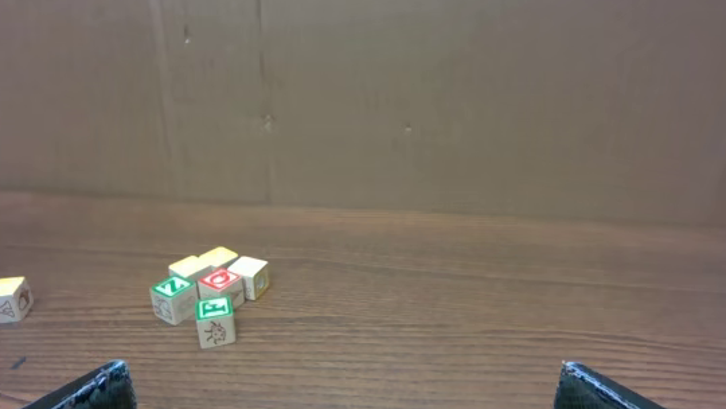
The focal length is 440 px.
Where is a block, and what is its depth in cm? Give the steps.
Pixel: (3, 299)
Edges: (1, 278), (8, 322)
Size in the image = sqrt((8 - 1)**2 + (322 - 278)**2) = 45 px
Physical size ~ 4.1 cm
Depth = focal length * physical size / size in the image = 440 * 4.1 / 45 = 40.1 cm
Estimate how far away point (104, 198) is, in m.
0.667
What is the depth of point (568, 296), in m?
0.446
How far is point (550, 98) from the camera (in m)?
0.547
